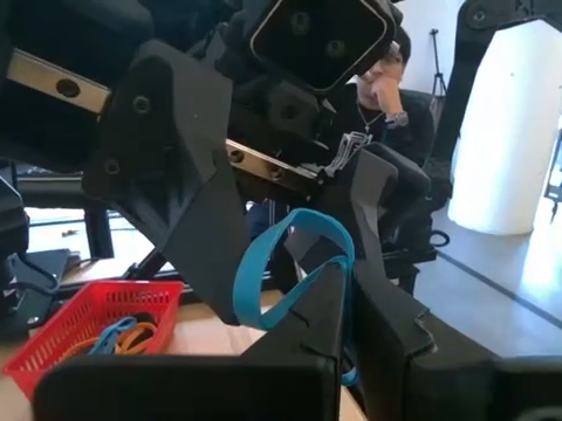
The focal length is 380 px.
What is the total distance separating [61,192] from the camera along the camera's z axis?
0.795 m

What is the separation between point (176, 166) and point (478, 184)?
10.161ft

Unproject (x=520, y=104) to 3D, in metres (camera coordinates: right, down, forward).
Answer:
(1.655, -0.734, 2.492)

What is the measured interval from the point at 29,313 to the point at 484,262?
8.367 feet

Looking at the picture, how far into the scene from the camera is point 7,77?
0.377 ft

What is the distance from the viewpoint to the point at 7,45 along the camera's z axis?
0.110 metres

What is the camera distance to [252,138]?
15.8 cm

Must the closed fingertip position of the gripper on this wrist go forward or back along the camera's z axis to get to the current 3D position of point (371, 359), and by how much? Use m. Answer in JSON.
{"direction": "back", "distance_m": 0.031}

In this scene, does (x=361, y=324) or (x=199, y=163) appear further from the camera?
(x=199, y=163)

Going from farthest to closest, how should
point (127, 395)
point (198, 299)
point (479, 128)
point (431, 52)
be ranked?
point (431, 52) > point (479, 128) > point (198, 299) > point (127, 395)

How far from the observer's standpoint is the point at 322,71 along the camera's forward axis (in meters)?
0.161

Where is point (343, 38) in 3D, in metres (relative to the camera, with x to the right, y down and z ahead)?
(0.025, -0.070, 0.152)

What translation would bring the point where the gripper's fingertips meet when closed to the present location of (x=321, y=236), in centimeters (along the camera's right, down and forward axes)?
(-0.1, -0.9, 4.7)

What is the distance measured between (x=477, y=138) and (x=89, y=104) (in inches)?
120.31

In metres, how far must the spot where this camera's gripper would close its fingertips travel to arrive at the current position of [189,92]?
0.071

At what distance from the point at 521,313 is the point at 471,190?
4.066ft

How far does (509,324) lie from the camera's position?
5.798 ft

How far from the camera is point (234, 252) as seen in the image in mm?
96

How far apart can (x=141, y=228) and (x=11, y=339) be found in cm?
43.9

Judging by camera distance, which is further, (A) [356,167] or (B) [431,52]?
(B) [431,52]

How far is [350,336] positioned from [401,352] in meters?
0.033

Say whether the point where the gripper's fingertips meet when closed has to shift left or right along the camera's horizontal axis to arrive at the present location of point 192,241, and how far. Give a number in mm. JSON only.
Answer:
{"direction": "left", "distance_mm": 42}

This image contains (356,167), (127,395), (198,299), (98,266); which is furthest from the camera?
(98,266)

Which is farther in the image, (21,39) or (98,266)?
(98,266)

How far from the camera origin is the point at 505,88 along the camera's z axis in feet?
8.235

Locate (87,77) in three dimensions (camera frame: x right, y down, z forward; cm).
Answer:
(-6.1, -4.2, 12.4)

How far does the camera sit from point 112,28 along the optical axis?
114mm
